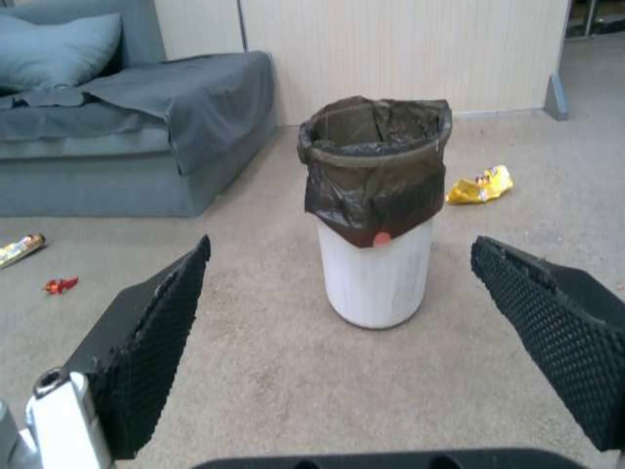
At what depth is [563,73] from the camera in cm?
181.8

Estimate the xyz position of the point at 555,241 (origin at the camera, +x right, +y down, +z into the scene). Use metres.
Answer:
(0.520, 0.006, 0.683)

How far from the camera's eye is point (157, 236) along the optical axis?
0.93 meters

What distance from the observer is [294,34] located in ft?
4.78

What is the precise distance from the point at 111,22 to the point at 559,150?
6.001 ft

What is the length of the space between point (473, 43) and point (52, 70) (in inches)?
65.55

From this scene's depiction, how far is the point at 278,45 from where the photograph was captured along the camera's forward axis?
149.1 cm

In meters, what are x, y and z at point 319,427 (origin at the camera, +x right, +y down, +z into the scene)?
(0.010, 0.193, 0.436)

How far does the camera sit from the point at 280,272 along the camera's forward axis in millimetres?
720

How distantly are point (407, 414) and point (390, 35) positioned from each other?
1.28 meters

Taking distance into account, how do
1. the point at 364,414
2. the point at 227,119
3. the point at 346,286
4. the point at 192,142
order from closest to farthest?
the point at 364,414, the point at 346,286, the point at 192,142, the point at 227,119

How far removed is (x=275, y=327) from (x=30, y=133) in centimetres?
95.2

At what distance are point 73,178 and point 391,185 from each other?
1085mm

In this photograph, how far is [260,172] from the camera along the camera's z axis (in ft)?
4.05

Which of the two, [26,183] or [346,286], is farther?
[26,183]

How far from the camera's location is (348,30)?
1407 mm

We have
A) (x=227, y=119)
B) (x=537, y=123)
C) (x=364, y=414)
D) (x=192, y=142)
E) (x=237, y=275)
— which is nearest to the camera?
(x=364, y=414)

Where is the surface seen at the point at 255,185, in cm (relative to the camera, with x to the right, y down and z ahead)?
(-20.1, -14.0, 113.8)

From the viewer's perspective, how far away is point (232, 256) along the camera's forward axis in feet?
2.62

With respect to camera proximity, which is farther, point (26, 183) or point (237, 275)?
point (26, 183)

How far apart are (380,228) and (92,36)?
150.9 centimetres

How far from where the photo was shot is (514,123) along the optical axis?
4.255ft

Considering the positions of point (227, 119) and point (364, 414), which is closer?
point (364, 414)
